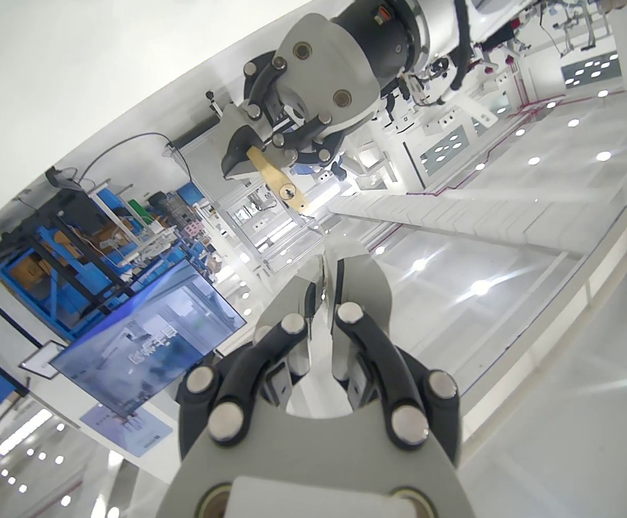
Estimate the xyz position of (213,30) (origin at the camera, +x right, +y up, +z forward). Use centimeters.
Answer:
(-16.1, 37.1, 37.6)

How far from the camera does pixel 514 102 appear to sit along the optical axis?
5458mm

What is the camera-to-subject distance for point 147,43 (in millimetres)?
316

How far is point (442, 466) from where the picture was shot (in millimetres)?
52

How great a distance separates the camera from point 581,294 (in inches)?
108.30

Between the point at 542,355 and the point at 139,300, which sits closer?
the point at 139,300

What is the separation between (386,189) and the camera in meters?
6.412

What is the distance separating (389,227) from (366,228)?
61.8 centimetres

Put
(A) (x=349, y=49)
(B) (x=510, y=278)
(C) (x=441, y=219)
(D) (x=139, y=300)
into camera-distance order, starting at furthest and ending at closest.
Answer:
(C) (x=441, y=219) → (B) (x=510, y=278) → (D) (x=139, y=300) → (A) (x=349, y=49)

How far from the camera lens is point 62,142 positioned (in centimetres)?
37.5

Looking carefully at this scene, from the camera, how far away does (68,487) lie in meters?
3.810

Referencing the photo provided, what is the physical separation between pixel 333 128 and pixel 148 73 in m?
0.410

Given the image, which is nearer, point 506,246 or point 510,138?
point 506,246

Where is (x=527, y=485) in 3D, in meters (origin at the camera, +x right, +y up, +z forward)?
(1.900, -2.018, 2.018)

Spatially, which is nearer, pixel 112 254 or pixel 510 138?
pixel 112 254

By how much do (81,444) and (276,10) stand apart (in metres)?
6.769

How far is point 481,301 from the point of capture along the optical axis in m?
3.691

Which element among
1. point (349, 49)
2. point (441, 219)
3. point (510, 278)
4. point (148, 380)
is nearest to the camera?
point (349, 49)

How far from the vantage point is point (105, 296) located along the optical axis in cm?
195.4

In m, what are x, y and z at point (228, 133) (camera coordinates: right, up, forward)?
(-0.055, 0.084, 0.164)

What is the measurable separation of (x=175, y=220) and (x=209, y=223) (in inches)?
22.91

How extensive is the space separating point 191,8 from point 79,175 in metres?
2.441

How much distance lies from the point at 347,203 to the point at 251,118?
6.987 metres
